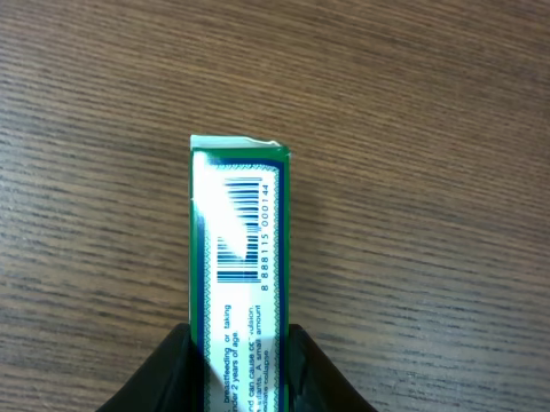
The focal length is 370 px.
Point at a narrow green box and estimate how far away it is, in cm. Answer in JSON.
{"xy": [238, 165], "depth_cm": 7.8}
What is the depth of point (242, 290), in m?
0.080
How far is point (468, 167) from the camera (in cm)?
13.4
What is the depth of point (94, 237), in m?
0.113
